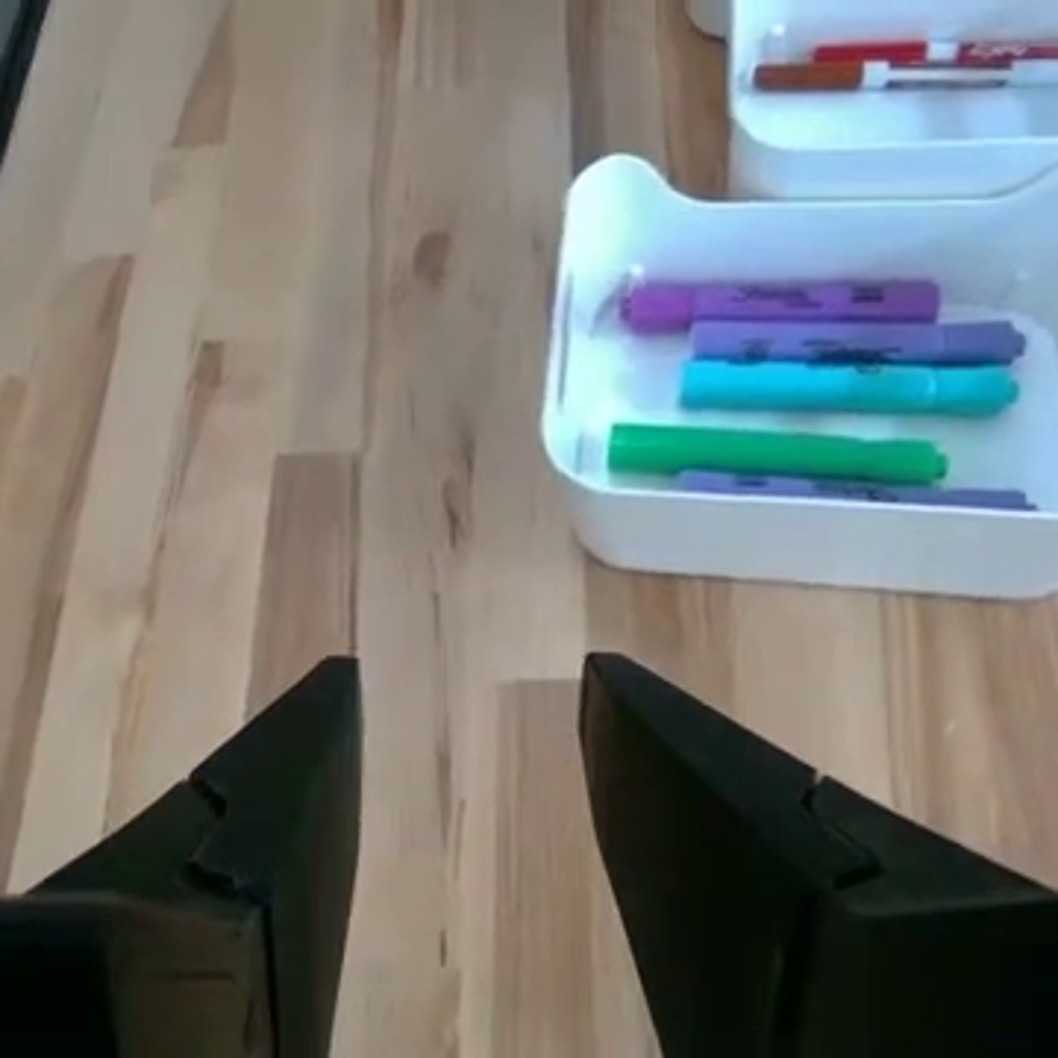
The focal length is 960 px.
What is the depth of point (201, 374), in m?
0.442
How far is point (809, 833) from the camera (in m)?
0.065
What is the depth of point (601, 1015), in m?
0.307
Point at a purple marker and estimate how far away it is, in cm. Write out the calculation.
Location: (756, 342)
Edge pixels: (695, 343), (1024, 343)
Size in the image = 1024 - 695 = 329 px
Physical size ≈ 11.8 cm
Distance = focal length · physical size / size in the image = 960 · 11.8 / 329 = 34.4 cm
